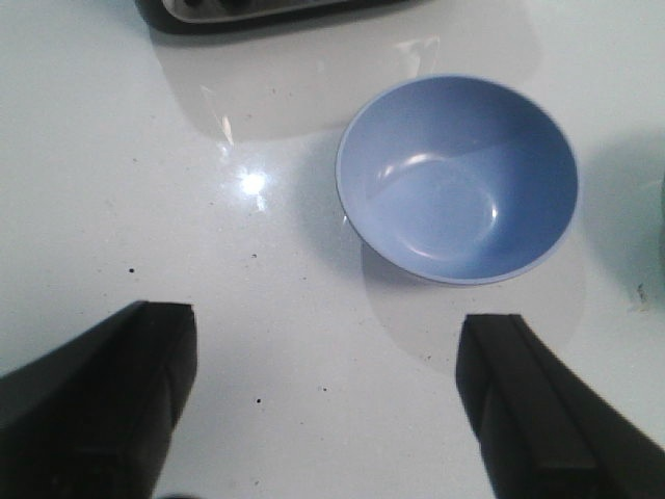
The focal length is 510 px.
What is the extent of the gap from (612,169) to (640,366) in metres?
0.126

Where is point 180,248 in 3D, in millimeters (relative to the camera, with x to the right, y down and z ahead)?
(-98, 14, 325)

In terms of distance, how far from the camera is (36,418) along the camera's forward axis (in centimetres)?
7.0

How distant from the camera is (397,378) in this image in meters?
0.289

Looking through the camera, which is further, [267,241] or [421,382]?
[267,241]

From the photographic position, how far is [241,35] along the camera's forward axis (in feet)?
1.305

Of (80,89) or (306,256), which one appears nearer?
(306,256)

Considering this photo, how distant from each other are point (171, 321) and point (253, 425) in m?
0.204

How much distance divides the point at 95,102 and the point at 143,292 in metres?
0.156

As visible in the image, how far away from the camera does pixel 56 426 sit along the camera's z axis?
0.072 meters

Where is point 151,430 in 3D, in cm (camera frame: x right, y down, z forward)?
(-2.9, 3.2, 8.1)

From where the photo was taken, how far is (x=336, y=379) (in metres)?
0.290

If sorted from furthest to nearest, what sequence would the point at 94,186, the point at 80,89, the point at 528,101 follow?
the point at 80,89 > the point at 94,186 > the point at 528,101

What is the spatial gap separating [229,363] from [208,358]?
1.3 cm

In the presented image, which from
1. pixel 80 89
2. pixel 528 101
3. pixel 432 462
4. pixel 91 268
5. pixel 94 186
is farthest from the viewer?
pixel 80 89

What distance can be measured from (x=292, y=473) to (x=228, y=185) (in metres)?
0.180

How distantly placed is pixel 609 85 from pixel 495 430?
13.88 inches

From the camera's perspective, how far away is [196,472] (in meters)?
0.274

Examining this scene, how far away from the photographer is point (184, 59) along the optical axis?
1.279 ft

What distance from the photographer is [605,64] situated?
1.219 ft

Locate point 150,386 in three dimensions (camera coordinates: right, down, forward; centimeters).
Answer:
(-3.0, 2.6, 8.3)

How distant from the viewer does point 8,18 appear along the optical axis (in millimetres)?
415
